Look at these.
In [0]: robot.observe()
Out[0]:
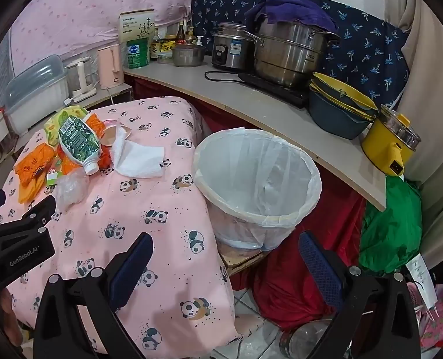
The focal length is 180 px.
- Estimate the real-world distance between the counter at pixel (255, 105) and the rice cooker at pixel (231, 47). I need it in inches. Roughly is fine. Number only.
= 17
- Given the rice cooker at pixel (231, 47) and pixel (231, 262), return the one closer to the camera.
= pixel (231, 262)
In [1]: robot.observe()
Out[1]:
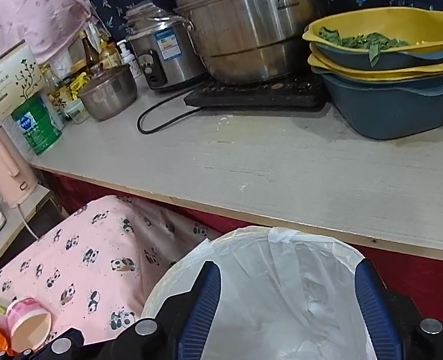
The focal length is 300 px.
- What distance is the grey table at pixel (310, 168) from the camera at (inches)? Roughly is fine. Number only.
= 15
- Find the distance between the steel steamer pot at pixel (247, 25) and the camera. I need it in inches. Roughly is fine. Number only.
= 17
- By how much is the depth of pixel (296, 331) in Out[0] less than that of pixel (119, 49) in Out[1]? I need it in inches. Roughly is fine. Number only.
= 21
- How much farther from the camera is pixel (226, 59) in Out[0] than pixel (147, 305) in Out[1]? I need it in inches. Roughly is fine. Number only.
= 16
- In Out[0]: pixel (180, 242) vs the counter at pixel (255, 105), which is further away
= counter at pixel (255, 105)
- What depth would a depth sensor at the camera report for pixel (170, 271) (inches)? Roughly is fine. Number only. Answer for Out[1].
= 13
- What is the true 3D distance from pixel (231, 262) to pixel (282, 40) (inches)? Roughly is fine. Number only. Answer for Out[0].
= 28
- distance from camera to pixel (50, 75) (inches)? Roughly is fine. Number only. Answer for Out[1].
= 38
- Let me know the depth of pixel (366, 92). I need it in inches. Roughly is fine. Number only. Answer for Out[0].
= 20
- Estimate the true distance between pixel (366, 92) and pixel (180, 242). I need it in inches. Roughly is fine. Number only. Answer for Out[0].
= 34
